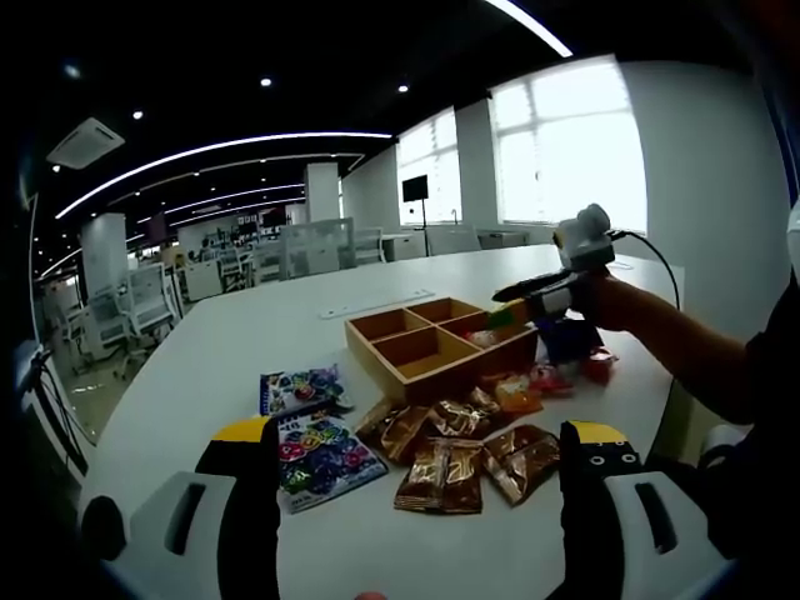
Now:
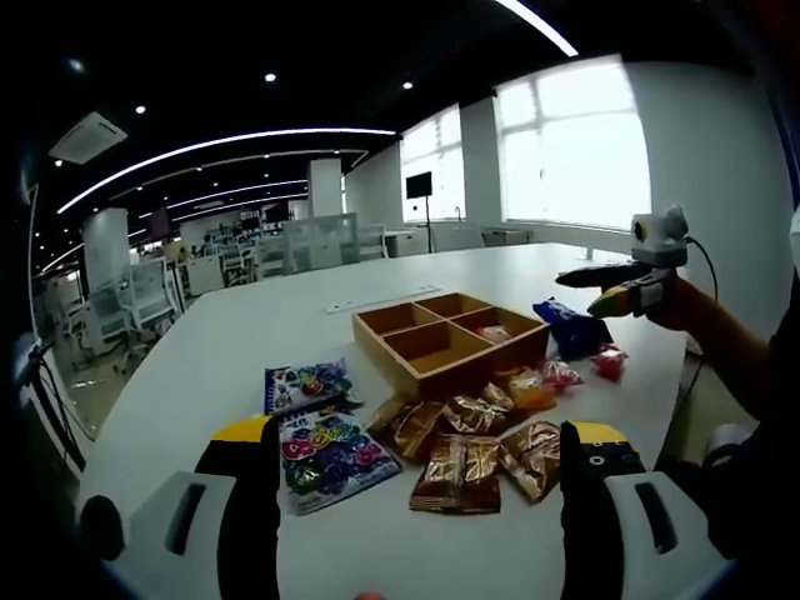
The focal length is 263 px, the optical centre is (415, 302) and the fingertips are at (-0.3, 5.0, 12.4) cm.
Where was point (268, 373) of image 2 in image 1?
[263, 378]
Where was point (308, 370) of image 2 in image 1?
[301, 375]
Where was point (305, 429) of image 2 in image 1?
[297, 432]
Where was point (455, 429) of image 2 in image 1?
[440, 432]
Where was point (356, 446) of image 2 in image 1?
[345, 449]
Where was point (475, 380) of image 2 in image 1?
[462, 385]
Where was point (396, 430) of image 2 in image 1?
[383, 433]
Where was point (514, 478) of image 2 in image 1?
[496, 480]
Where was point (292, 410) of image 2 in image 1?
[285, 414]
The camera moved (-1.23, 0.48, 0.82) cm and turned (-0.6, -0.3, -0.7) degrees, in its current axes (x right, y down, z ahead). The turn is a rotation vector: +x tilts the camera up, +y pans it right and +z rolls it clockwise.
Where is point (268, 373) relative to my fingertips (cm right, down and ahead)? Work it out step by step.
Same point in image 1: (263, 378)
Lens distortion: too large to triangulate
Depth ≈ 27.7 cm
Right of the camera ≈ -18.1 cm
Down from the camera ≈ 8.7 cm
From the fingertips = (right, down, depth) − fingertips = (-18.1, 8.7, 27.7) − (-0.3, 5.0, 12.4) = (-17.8, 3.7, 15.3) cm
Between the fingers? no
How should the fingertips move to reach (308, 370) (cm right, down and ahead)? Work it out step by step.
Same point in image 1: (301, 375)
Lens distortion: small
With the camera's turn undone = (301, 375) rotated by (0.6, 0.3, 0.7) degrees = (302, 371)
Disparity in x = 302 − 308 = -6 px, too small to triangulate
Depth ≈ 29.3 cm
Right of the camera ≈ -13.1 cm
Down from the camera ≈ 8.3 cm
From the fingertips = (right, down, depth) − fingertips = (-13.1, 8.3, 29.3) − (-0.3, 5.0, 12.4) = (-12.8, 3.3, 16.9) cm
Between the fingers? no
